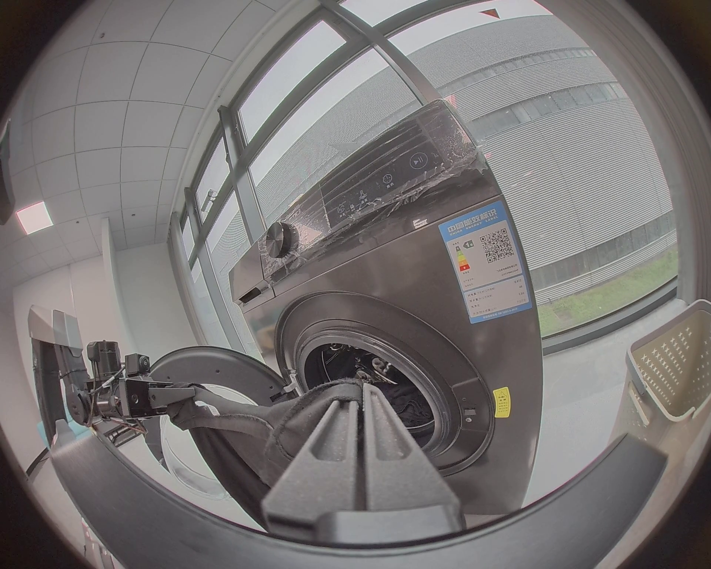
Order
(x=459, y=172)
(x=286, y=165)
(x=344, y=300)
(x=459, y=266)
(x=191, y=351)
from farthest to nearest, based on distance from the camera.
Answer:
(x=286, y=165) → (x=191, y=351) → (x=344, y=300) → (x=459, y=266) → (x=459, y=172)

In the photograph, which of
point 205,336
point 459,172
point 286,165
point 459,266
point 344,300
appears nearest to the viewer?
point 459,172

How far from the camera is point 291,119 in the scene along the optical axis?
1.120m

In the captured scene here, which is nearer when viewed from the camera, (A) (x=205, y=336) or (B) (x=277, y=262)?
(B) (x=277, y=262)

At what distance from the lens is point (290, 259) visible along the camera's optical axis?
11.35 inches

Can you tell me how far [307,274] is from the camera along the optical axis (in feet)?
0.942

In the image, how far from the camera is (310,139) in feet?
3.617

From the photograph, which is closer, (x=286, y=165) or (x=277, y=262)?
(x=277, y=262)

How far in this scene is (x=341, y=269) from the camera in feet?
0.826

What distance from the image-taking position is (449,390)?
22.5cm

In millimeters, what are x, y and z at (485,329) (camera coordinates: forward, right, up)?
(177, 137, -49)

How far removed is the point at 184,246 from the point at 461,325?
12.634ft

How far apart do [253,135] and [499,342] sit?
83.07 inches

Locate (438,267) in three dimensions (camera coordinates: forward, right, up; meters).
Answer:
(0.188, 0.085, 0.017)

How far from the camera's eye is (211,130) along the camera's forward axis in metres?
1.511

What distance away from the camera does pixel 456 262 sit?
17.8 cm

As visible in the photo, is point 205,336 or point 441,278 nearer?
point 441,278

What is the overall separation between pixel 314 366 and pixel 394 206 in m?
0.378

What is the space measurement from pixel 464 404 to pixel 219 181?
256.7cm

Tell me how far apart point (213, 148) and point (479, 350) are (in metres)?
2.854

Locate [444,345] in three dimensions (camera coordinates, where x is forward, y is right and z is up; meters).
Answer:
(0.210, 0.105, -0.073)

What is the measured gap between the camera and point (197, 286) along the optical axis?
255.1 centimetres

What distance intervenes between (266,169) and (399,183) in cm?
164.0
